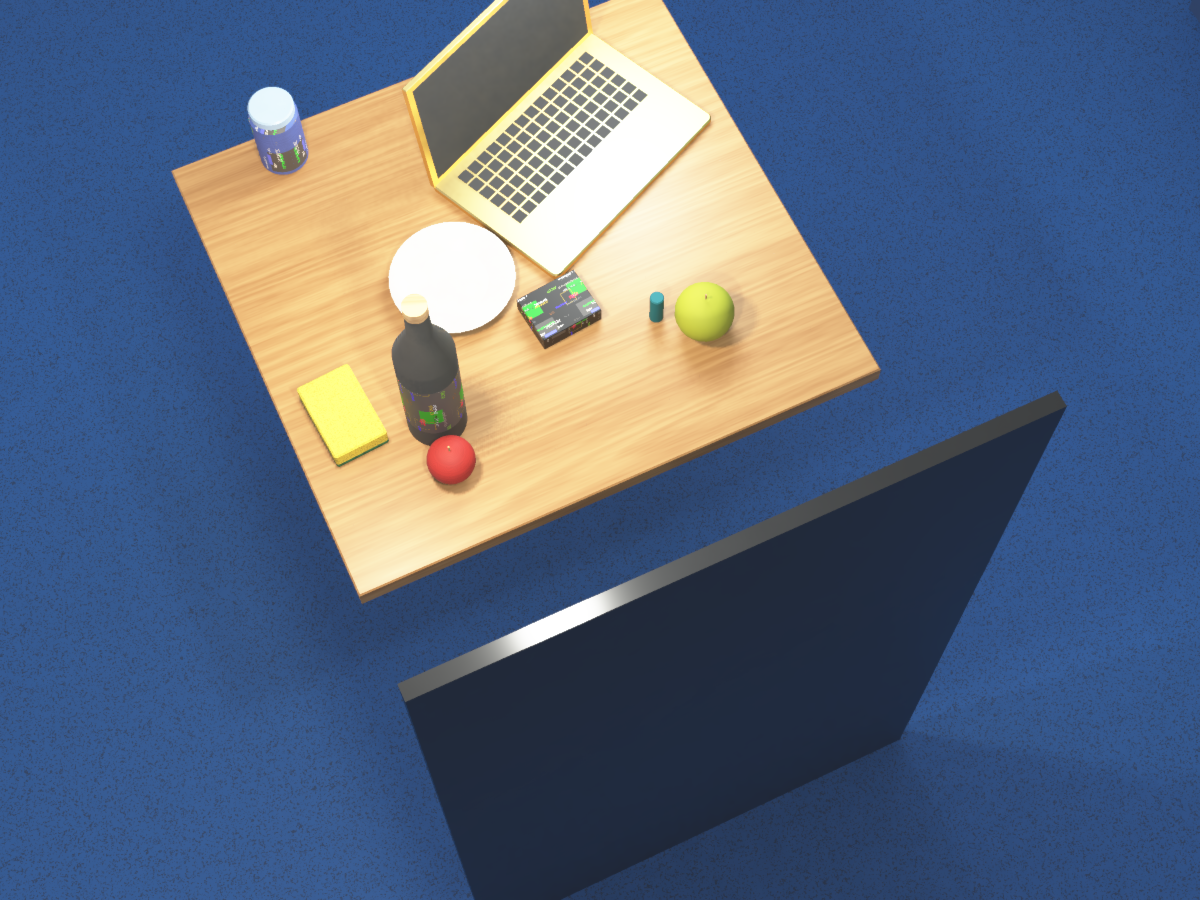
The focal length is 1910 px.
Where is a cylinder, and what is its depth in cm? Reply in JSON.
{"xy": [656, 307], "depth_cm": 242.2}
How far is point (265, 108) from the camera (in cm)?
245.7
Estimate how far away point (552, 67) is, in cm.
260.0
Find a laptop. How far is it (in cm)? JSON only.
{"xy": [544, 128], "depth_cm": 257.0}
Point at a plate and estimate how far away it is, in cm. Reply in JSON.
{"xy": [454, 274], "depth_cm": 248.9}
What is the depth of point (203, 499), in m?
3.31
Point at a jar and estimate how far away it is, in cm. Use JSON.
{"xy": [277, 130], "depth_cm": 246.3}
